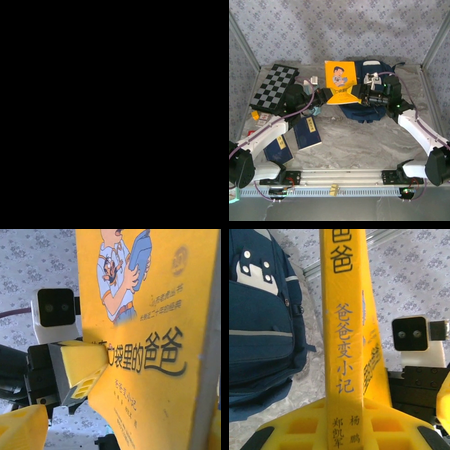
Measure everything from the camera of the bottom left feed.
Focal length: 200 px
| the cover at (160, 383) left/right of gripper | right |
